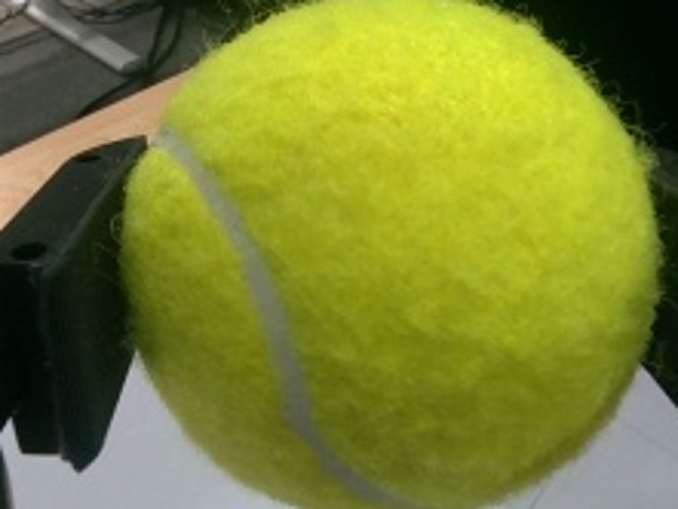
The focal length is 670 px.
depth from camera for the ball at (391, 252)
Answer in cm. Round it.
7
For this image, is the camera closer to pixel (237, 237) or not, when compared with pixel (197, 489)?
Yes.
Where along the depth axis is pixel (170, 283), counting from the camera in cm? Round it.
8
